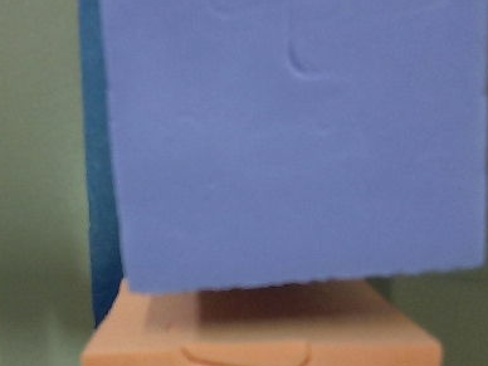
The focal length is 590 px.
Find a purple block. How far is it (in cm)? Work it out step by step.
Position in the image: (298, 69)
Endpoints: (110, 110), (487, 110)
Size in the image = 487 − 110 = 377 px
Actual size ≈ 5.7 cm
Depth = focal length × actual size / size in the image = 590 × 5.7 / 377 = 8.9 cm
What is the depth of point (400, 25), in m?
0.09
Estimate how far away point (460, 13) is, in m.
0.09
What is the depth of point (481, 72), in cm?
8.8
